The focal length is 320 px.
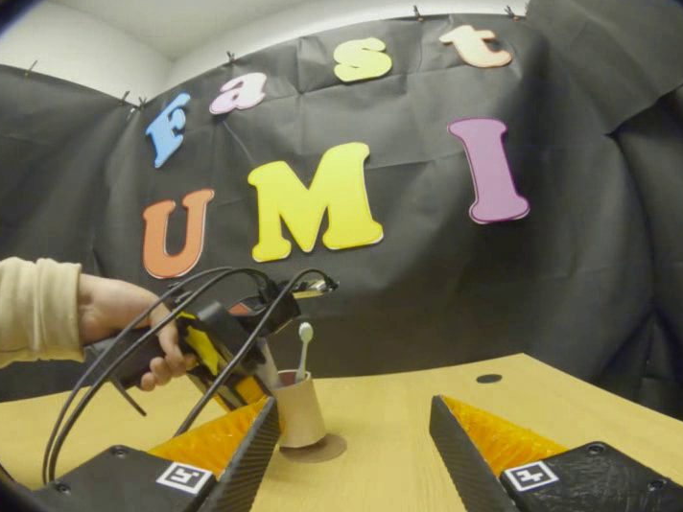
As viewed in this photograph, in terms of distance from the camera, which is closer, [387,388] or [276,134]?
[387,388]

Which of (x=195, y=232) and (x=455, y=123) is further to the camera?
(x=195, y=232)

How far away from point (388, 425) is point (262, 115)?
1.039m

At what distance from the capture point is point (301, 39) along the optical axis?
0.942 m

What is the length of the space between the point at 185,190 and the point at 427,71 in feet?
2.968

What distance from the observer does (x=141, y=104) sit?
1.194 meters

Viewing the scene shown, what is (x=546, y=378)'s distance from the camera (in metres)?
0.418

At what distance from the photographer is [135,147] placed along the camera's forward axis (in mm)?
1083

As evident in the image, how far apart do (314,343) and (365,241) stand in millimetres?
304

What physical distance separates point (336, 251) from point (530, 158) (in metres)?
0.544

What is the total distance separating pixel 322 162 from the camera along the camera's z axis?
2.621 feet

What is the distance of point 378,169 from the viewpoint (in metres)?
0.734

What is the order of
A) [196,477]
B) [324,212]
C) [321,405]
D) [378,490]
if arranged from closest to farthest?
[196,477]
[378,490]
[321,405]
[324,212]

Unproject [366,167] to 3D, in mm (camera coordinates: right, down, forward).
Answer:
(62, -255, 747)

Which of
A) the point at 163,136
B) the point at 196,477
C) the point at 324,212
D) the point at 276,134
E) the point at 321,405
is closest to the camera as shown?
the point at 196,477

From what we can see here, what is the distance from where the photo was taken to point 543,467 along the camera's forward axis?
0.055 m

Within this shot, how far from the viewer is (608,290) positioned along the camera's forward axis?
19.83 inches

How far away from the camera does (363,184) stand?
2.430ft

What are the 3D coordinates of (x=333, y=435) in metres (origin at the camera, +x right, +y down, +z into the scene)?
(-0.016, 0.292, 0.371)

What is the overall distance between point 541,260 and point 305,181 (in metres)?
0.631

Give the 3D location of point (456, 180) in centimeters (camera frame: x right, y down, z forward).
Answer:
(25.7, -19.6, 64.4)

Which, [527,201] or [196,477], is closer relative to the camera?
[196,477]

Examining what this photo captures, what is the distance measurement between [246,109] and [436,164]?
2.372ft
